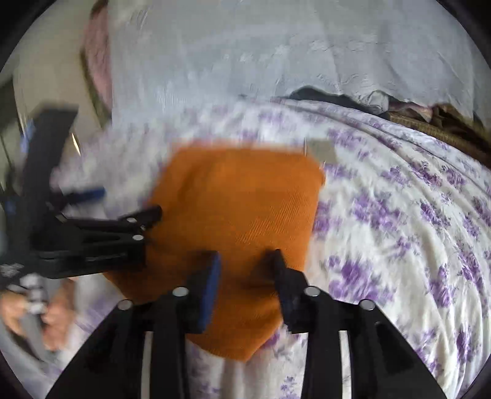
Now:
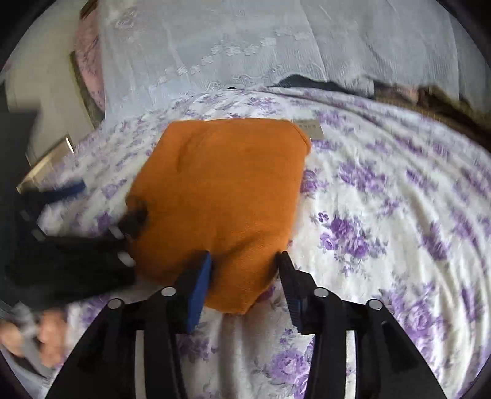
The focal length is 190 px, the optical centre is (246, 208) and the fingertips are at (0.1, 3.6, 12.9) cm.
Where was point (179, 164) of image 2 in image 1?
[186, 196]
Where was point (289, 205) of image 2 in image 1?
[300, 245]
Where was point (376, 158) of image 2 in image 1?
[390, 189]
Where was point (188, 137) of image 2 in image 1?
[195, 166]
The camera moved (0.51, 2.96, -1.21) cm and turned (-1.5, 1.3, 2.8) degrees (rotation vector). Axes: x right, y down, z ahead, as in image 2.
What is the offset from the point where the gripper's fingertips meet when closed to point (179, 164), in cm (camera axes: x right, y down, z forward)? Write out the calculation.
Match in image 1: (186, 196)
Lens distortion: too large to triangulate
Depth by eye ≈ 17.6 cm
Right of the camera ≈ -6.6 cm
Down from the camera ≈ -4.4 cm
Offset = (right, down, depth) - fingertips = (-6.6, -4.4, 17.6) - (0.1, 3.6, 12.9) = (-6.7, -8.0, 4.7) cm
Between the fingers? no
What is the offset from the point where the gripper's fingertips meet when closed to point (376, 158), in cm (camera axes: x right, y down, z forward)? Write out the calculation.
Match in image 1: (390, 189)
Lens distortion: too large to triangulate
Depth by eye ≈ 21.0 cm
Right of the camera ≈ 17.9 cm
Down from the camera ≈ -7.0 cm
Offset = (right, down, depth) - fingertips = (17.9, -7.0, 21.0) - (0.1, 3.6, 12.9) = (17.8, -10.6, 8.1) cm
Between the fingers? no
